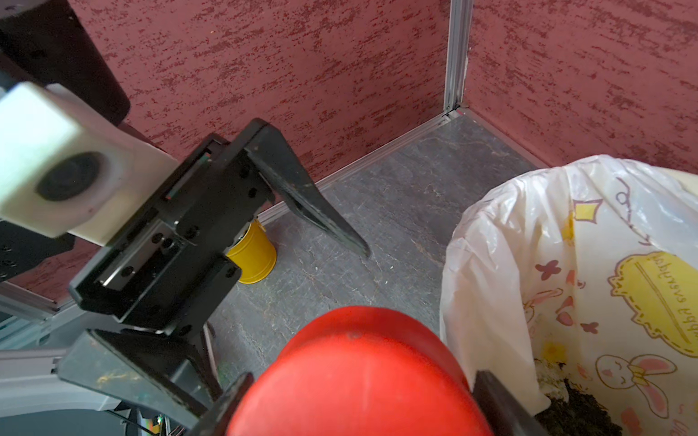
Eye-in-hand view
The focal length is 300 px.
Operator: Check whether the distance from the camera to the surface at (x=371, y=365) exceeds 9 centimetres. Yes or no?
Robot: No.
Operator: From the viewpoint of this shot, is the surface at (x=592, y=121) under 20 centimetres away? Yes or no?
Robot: No.
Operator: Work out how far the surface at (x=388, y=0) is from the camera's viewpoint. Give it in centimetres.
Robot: 57 centimetres.
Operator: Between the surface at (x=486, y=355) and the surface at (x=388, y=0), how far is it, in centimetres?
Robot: 59 centimetres.
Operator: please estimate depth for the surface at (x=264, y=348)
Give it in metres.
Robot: 0.52 metres.
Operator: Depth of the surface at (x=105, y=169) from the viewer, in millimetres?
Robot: 101 millimetres.
